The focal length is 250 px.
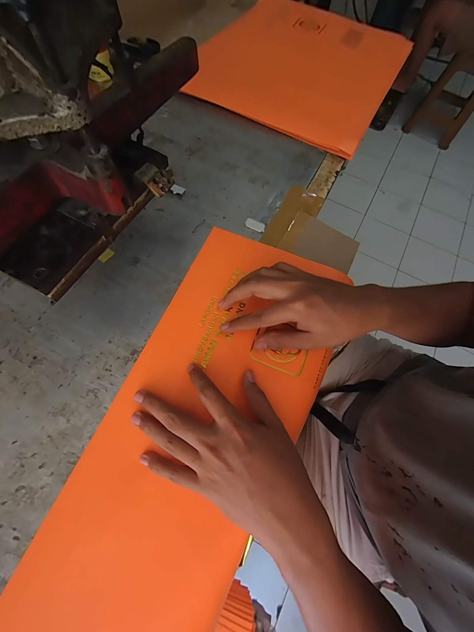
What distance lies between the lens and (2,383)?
0.878 feet

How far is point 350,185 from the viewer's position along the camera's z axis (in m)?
1.752

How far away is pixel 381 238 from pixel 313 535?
178.3 centimetres

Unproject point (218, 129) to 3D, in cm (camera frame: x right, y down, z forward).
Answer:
(-3.3, -33.4, 44.4)

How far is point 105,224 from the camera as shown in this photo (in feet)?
0.822

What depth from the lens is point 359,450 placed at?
37.1 cm

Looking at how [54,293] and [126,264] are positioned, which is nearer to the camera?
[54,293]

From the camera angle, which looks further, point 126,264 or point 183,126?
point 183,126

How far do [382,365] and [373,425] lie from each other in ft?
0.536

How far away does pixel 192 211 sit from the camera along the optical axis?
371mm

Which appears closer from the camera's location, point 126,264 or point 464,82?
point 126,264

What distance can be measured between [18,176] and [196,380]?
23.1cm

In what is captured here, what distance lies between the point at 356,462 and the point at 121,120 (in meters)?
0.534

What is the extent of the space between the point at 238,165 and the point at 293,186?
0.099m

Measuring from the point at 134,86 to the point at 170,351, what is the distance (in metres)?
0.286

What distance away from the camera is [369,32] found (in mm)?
629

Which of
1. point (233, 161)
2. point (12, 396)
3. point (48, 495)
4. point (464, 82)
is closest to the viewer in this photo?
point (48, 495)

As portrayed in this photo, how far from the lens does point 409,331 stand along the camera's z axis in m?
0.330

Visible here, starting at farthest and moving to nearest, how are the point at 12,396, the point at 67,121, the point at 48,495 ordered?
the point at 12,396 → the point at 48,495 → the point at 67,121

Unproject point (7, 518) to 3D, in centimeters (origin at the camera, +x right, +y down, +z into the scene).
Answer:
(-20.8, 18.3, 22.5)

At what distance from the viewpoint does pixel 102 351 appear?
28.7cm

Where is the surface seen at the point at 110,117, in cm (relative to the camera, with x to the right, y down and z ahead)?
(-12.8, -20.2, 25.3)

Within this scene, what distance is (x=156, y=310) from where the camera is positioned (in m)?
0.310
